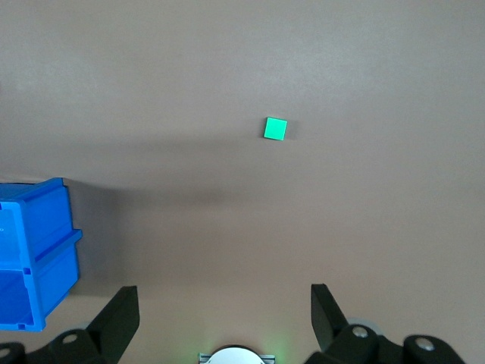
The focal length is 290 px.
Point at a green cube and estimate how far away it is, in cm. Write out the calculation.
Pixel: (276, 129)
Endpoints: (264, 127), (286, 131)
Span in the image = √((286 − 264)² + (131 − 127)²) = 22 px
Real span ≈ 3.9 cm
Distance from the camera = focal length × real span / span in the image = 290 × 3.9 / 22 = 51.4 cm
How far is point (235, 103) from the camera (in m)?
0.54
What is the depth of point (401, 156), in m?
0.55
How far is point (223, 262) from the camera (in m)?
0.63
